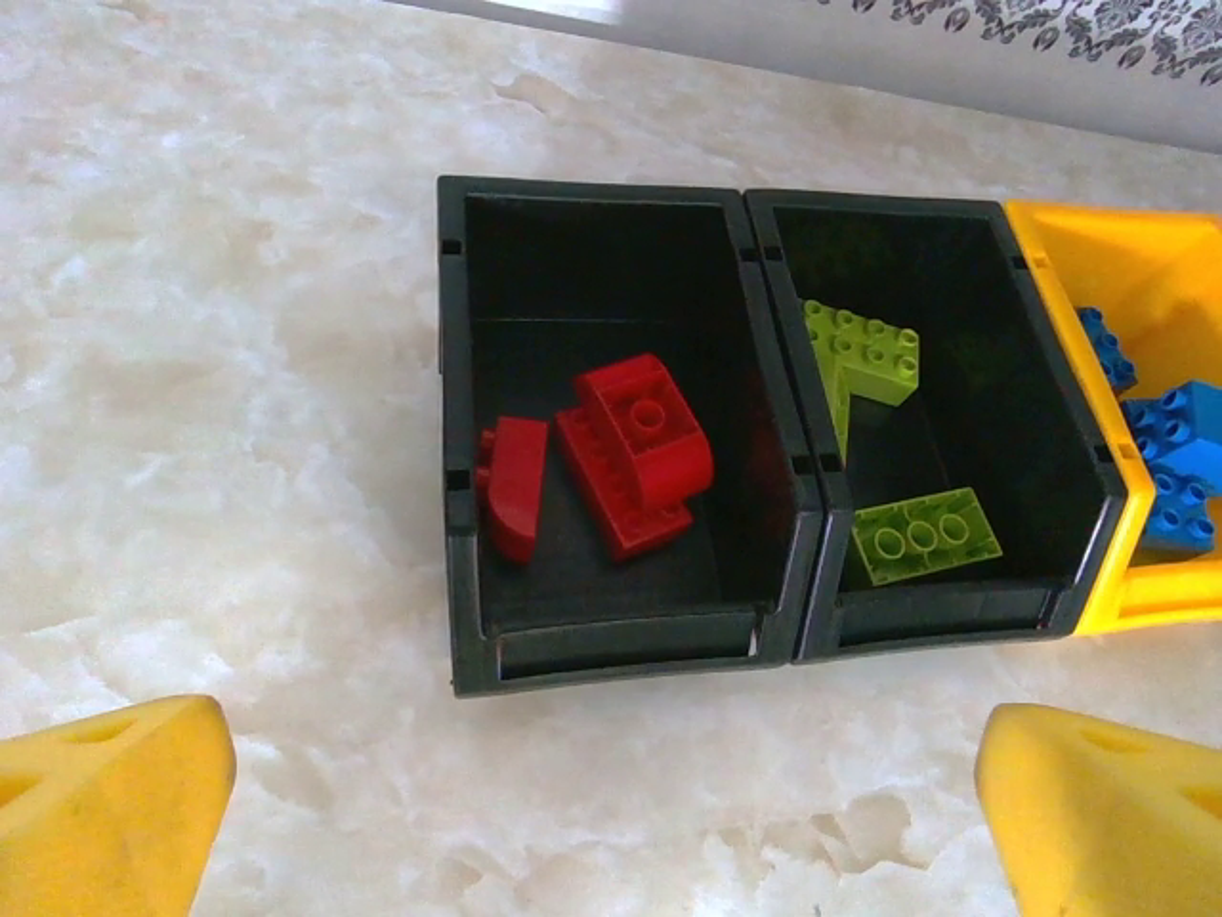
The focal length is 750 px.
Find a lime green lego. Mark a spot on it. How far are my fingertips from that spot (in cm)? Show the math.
Where the fingertips would meet: at (604, 739), depth ≈ 9.4 cm
Lime green lego: at (905, 539), depth ≈ 30.7 cm
Ahead = object depth − fingertip depth = 30.7 − 9.4 = 21.3 cm
Right of the fingertips ≈ 12.5 cm
Down from the fingertips ≈ -0.4 cm
Total distance = √(ahead² + right² + down²) = √(21.3² + 12.5² + (-0.4)²) = 24.7 cm
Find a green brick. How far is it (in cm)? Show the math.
Pixel: (875, 352)
Opposite edges: (848, 389), (868, 319)
Apparent size = √((868 − 848)² + (389 − 319)²) = 73 px
True size ≈ 3.4 cm
Depth = focal length × true size ÷ apparent size = 750 × 3.4 ÷ 73 = 34.9 cm
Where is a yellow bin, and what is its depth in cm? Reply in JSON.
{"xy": [1148, 268], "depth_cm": 35.8}
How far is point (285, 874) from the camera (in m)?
0.241
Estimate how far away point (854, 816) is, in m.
0.279
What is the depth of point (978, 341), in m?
0.326
